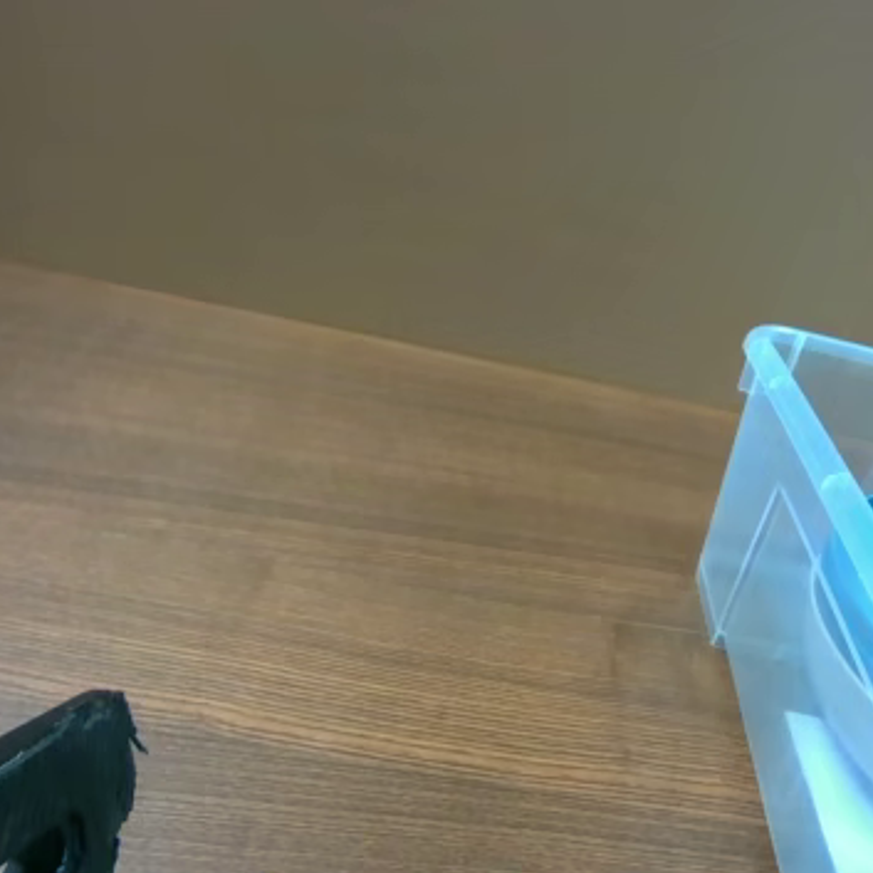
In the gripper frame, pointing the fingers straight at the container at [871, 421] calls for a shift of 18 cm to the right and 10 cm down.
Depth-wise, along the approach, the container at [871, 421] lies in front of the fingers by 30 cm.
